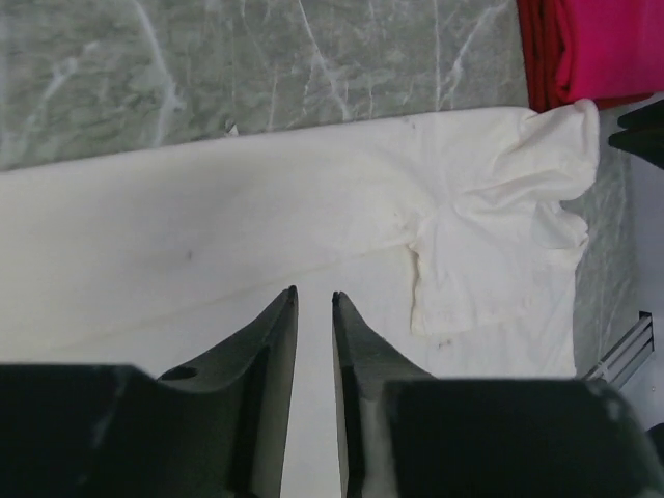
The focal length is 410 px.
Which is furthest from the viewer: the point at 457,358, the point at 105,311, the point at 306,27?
the point at 457,358

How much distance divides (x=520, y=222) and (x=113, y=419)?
0.47 metres

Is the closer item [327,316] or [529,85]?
[327,316]

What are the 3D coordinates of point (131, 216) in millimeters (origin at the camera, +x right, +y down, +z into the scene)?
(-114, -20, 232)

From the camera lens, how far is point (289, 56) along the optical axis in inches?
11.05

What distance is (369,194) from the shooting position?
1.054ft

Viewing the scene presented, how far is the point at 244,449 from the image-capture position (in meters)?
0.06

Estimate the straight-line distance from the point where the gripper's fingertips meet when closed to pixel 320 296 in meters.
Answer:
0.16

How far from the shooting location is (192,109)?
0.25 metres

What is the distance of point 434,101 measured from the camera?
361 millimetres

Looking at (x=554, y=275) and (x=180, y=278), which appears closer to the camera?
(x=180, y=278)

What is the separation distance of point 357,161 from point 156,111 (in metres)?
0.14

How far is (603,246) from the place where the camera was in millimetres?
567

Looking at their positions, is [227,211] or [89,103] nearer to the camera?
[89,103]

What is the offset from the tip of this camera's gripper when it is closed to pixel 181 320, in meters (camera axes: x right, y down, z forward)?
(-0.087, 0.025, 0.103)

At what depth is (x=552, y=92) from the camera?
1.400ft

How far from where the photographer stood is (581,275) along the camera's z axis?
1.768ft

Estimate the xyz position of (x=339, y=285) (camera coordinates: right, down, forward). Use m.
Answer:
(0.007, 0.026, 0.314)

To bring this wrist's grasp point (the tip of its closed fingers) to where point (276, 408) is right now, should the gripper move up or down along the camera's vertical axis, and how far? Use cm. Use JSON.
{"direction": "down", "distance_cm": 1.9}

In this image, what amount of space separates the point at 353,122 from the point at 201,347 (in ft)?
0.64

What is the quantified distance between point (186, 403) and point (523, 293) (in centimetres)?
47.4

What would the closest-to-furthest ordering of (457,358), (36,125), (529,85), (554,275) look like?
(36,125), (457,358), (529,85), (554,275)

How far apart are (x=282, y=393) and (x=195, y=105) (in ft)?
0.66

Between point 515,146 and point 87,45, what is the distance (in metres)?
0.38

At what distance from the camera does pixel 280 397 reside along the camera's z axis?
103 mm

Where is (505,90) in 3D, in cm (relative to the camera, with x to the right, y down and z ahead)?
(18.1, -16.7, 41.7)

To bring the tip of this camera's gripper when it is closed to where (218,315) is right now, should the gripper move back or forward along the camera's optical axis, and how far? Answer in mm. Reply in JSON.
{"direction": "forward", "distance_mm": 115}
